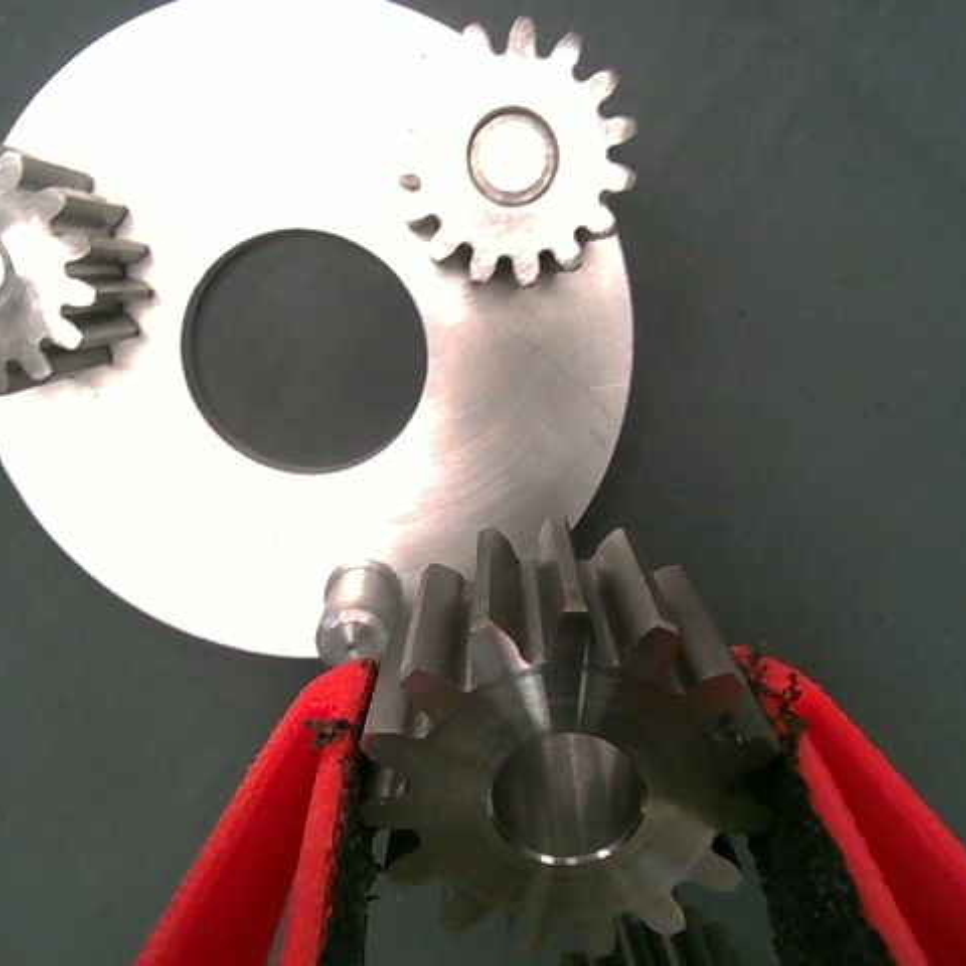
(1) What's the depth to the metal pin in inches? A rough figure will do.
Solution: 6
